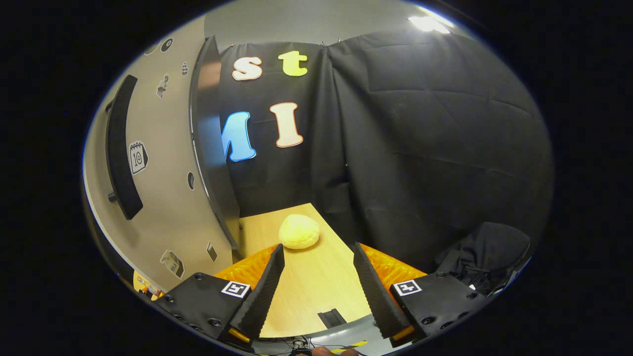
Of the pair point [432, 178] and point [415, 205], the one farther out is point [415, 205].
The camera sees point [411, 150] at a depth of 61.5cm.
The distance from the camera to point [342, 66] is 71.2cm.
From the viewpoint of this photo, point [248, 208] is 80.3cm away.
